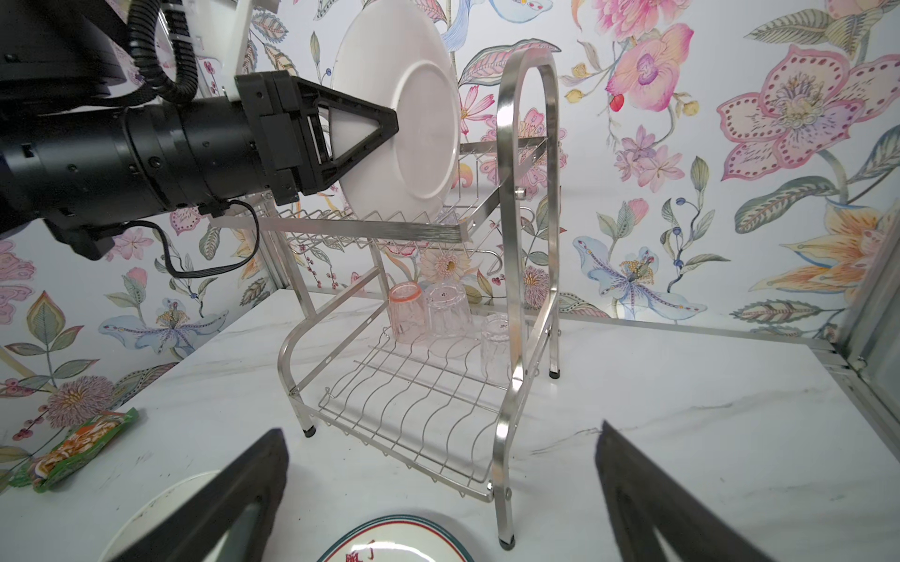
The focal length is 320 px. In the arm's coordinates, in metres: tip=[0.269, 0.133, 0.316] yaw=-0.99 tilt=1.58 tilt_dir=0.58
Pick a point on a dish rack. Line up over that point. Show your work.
Dish rack: at (511, 225)
Going straight down, the gripper lands: below the picture
Offset right in the picture ≈ 0.058 m
Offset up in the picture ≈ 0.163 m
Picture right, in the arm's axes = (cos(yaw), sin(yaw)) = (cos(-0.99), sin(-0.99)) = (0.549, -0.836)
Picture up, in the arm's axes = (-sin(yaw), cos(yaw)) = (0.836, 0.549)
Move = offset right × picture right + offset up × picture up = 0.058 × (0.549, -0.836) + 0.163 × (0.836, 0.549) = (0.168, 0.041) m
Goal = tip + move = (0.269, 0.133) + (0.168, 0.041) = (0.437, 0.174) m
Distance to move = √(0.168² + 0.041²) = 0.173 m
Lined up before moving (within 0.02 m)? 0.173 ≥ 0.02, so no
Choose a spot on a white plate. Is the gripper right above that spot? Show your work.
White plate: at (418, 127)
Going straight down, the gripper lands: below the picture
Offset right in the picture ≈ -0.003 m
Offset up in the picture ≈ 0.238 m
Picture right, in the arm's axes = (cos(yaw), sin(yaw)) = (cos(-0.99), sin(-0.99)) = (0.549, -0.836)
Picture up, in the arm's axes = (-sin(yaw), cos(yaw)) = (0.836, 0.549)
Move = offset right × picture right + offset up × picture up = -0.003 × (0.549, -0.836) + 0.238 × (0.836, 0.549) = (0.197, 0.133) m
Goal = tip + move = (0.269, 0.133) + (0.197, 0.133) = (0.466, 0.266) m
Distance to move = √(0.197² + 0.133²) = 0.238 m
Lined up (within 0.02 m)? 0.238 ≥ 0.02, so no
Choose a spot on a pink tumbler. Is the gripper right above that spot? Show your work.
Pink tumbler: at (407, 312)
Going straight down, the gripper lands: below the picture
Offset right in the picture ≈ -0.078 m
Offset up in the picture ≈ 0.369 m
Picture right, in the arm's axes = (cos(yaw), sin(yaw)) = (cos(-0.99), sin(-0.99)) = (0.549, -0.836)
Picture up, in the arm's axes = (-sin(yaw), cos(yaw)) = (0.836, 0.549)
Move = offset right × picture right + offset up × picture up = -0.078 × (0.549, -0.836) + 0.369 × (0.836, 0.549) = (0.266, 0.268) m
Goal = tip + move = (0.269, 0.133) + (0.266, 0.268) = (0.535, 0.401) m
Distance to move = √(0.266² + 0.268²) = 0.378 m
Lined up (within 0.02 m)? 0.378 ≥ 0.02, so no
